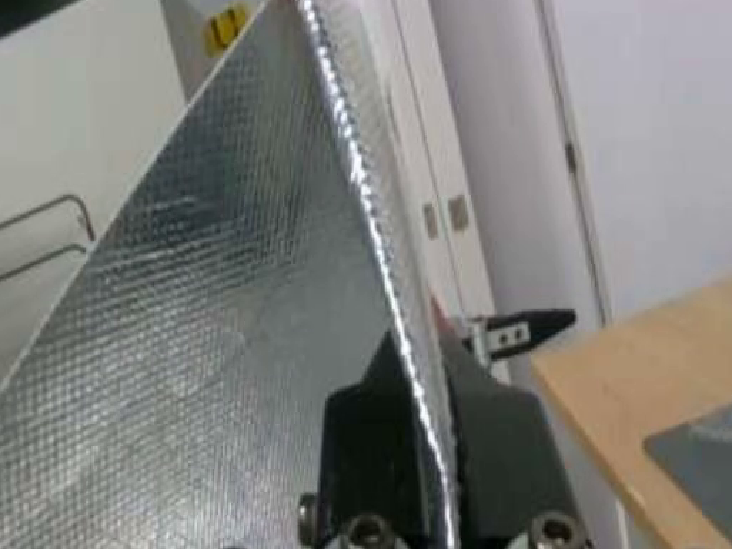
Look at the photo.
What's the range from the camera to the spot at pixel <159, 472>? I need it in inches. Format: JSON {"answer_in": 6}
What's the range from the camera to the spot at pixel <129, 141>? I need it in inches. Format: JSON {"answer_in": 113}
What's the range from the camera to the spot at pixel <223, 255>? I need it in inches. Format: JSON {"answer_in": 6}
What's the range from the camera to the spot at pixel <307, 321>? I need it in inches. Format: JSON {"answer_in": 6}
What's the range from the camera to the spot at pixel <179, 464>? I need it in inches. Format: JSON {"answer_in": 6}
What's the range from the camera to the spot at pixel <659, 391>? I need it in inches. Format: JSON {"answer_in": 27}
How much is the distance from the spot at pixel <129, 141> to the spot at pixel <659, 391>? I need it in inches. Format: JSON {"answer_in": 101}
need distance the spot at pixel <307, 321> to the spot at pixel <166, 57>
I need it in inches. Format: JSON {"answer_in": 115}
